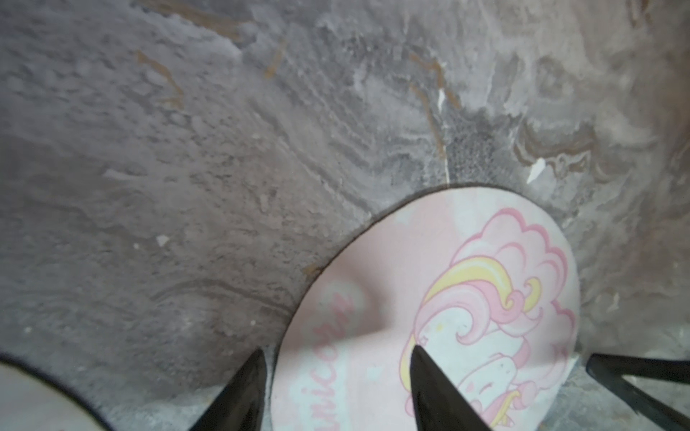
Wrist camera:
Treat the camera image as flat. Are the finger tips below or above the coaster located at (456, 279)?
Below
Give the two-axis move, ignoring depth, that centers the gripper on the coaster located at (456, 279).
Right by 5.5 centimeters, up by 1.4 centimeters
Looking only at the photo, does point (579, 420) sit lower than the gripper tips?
Yes
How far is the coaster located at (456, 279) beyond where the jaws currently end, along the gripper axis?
2.7 centimeters
